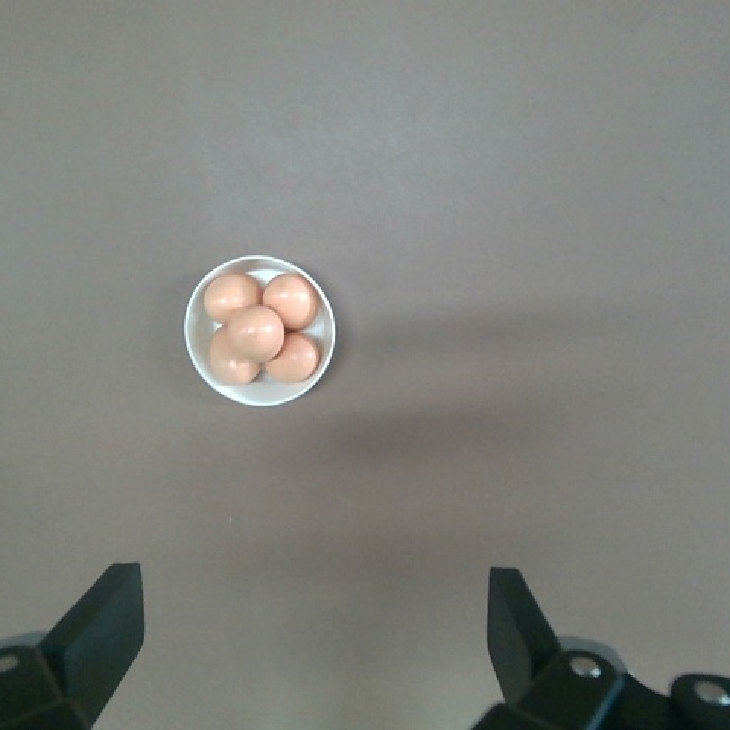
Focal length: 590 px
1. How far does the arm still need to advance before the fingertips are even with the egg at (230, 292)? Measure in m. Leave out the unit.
0.304
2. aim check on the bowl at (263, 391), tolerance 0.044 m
nope
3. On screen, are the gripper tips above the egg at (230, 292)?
nope
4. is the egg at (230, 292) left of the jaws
yep
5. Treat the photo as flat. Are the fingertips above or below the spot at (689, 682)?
above
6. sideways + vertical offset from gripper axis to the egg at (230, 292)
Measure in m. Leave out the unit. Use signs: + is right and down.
(-0.087, -0.083)
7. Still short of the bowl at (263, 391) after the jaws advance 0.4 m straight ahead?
nope
